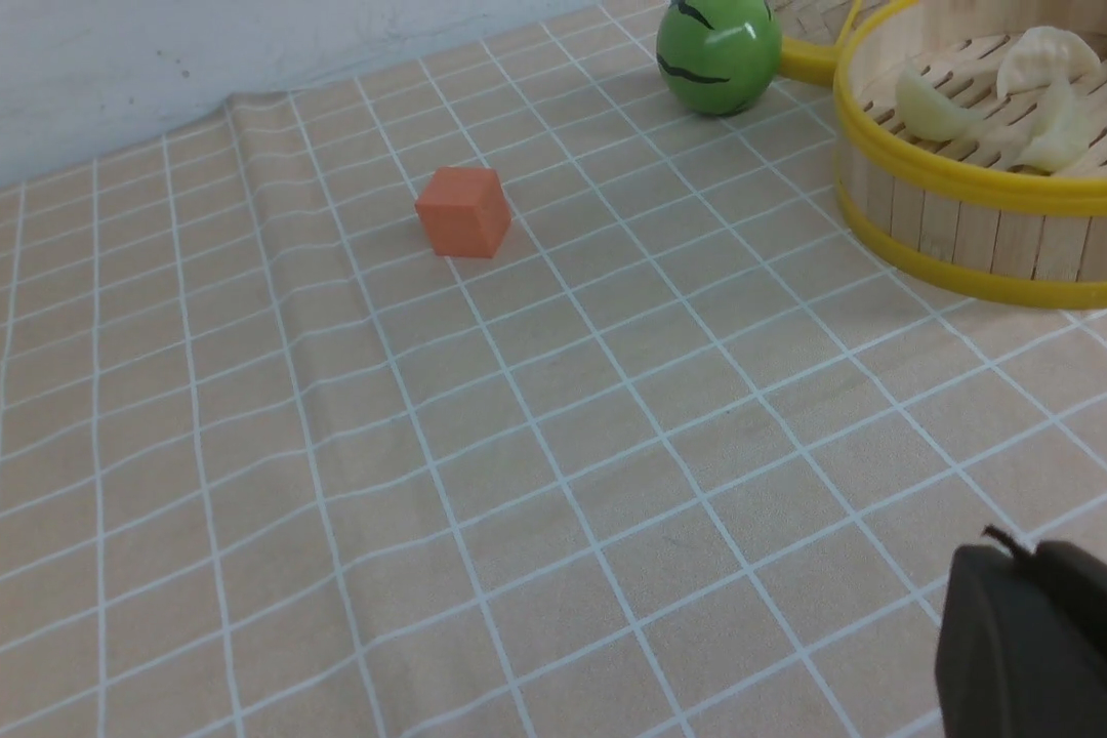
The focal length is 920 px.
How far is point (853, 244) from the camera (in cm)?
48.0
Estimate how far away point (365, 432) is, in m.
0.437
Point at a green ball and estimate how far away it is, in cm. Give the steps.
Pixel: (719, 34)
Edges: (657, 57), (779, 57)
Span in the image = 779 - 657 = 122 px
Real span ≈ 7.4 cm
Distance = focal length * real span / span in the image = 920 * 7.4 / 122 = 55.8 cm
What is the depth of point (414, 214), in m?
0.561
